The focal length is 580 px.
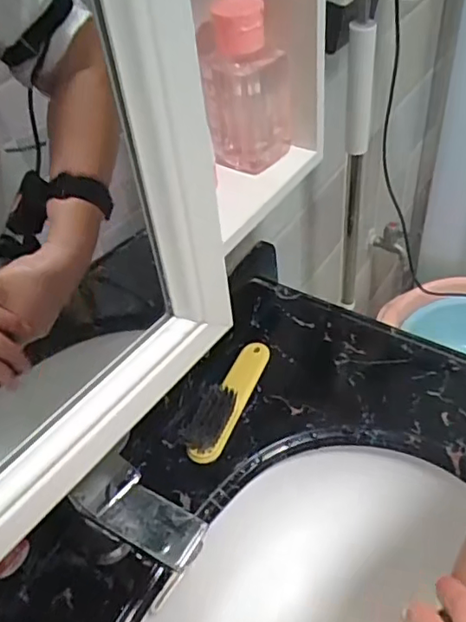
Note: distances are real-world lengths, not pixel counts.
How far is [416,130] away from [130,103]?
99.6cm

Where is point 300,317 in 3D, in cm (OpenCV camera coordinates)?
(8.6, 0.8, 72.8)

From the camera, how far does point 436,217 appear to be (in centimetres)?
138.3

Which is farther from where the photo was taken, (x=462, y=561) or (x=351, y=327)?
(x=351, y=327)

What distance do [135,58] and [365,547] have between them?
566 mm

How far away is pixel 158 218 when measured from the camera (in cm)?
32.5

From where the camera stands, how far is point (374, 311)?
122.1cm

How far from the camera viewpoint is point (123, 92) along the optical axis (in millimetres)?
274

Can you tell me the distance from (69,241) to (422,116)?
0.819 m

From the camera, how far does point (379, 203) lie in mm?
1029

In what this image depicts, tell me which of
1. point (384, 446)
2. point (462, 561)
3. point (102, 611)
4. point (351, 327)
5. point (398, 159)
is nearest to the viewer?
point (462, 561)

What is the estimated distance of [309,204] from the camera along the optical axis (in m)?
0.825

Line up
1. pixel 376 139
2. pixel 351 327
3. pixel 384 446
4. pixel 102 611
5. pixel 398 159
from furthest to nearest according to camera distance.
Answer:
1. pixel 398 159
2. pixel 376 139
3. pixel 351 327
4. pixel 384 446
5. pixel 102 611

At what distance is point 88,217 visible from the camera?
0.581 metres

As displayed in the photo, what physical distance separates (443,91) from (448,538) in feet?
2.670

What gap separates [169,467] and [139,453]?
0.037 meters

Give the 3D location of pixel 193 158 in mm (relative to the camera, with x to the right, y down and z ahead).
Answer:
(-21, -81, 310)

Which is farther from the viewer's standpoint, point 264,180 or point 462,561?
point 264,180

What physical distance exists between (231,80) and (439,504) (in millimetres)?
481

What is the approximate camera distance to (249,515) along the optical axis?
645mm

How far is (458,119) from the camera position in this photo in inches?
44.69

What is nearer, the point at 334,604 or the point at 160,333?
the point at 160,333

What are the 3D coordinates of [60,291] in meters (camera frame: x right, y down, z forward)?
(-0.170, -0.019, 0.578)
